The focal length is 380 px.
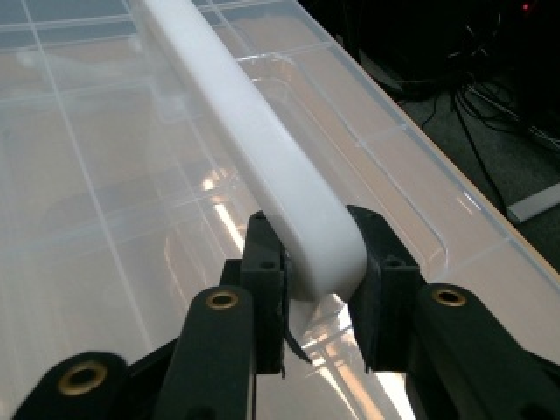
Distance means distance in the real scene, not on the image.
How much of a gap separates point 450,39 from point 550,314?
4.369 feet

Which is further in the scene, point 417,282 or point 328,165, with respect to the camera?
point 328,165

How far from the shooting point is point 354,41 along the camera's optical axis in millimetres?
1402

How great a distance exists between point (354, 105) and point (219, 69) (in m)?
0.354

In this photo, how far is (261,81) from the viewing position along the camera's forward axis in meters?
0.452

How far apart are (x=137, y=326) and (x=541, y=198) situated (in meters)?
1.519

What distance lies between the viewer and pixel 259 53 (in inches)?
18.88

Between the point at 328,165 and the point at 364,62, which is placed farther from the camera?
the point at 364,62

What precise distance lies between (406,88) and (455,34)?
0.267m

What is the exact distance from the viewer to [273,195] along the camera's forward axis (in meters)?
0.094

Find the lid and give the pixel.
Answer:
(44,175)

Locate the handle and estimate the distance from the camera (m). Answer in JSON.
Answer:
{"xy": [245, 132], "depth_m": 0.108}

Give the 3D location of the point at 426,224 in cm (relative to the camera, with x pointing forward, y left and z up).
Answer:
(37.0, -14.3, -1.5)

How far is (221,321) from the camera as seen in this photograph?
6.5 cm

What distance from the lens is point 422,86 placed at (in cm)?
154.8

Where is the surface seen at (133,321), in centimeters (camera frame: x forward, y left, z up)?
(25.2, 9.7, -7.4)

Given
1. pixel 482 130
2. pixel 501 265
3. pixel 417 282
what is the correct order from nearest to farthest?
pixel 417 282, pixel 501 265, pixel 482 130

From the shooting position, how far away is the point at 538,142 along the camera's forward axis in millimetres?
1572

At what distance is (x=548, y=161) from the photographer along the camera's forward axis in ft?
4.969
